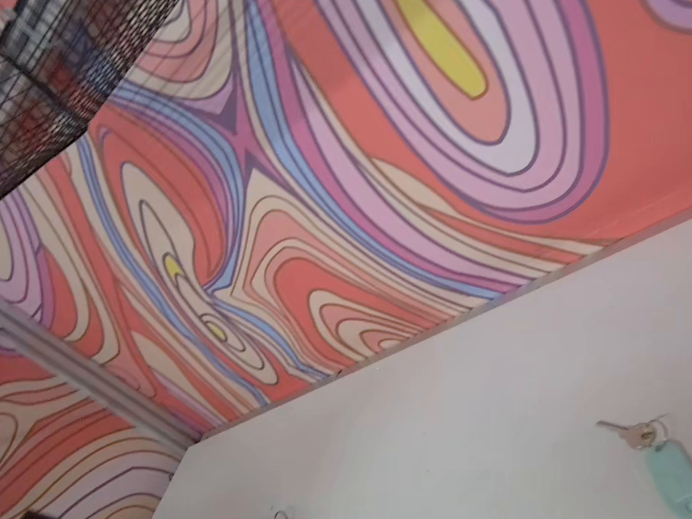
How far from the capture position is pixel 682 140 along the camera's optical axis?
39.5 centimetres

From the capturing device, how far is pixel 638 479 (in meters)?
0.271

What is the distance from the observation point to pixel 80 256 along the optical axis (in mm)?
723

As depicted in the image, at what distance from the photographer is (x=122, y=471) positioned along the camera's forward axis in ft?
2.744

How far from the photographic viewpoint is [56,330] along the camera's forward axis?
2.747 feet

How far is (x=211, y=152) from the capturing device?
566 millimetres

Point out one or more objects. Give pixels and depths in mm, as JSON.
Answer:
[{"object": "mint tag", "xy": [677, 485], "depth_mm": 251}]

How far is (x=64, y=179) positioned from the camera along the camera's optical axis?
65.0 cm

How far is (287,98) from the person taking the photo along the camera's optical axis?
0.503 meters

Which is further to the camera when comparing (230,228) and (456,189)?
(230,228)

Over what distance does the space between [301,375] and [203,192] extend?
0.285 m

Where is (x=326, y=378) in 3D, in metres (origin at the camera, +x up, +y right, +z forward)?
(-0.168, -0.026, 0.716)

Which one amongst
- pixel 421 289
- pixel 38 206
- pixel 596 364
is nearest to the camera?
pixel 596 364

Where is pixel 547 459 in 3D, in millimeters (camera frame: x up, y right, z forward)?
(-140, 150, 330)

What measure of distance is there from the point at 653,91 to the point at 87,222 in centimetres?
65.3

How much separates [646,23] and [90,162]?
1.907 ft

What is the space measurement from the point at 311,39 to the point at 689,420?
415mm

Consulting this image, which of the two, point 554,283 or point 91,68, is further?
point 91,68
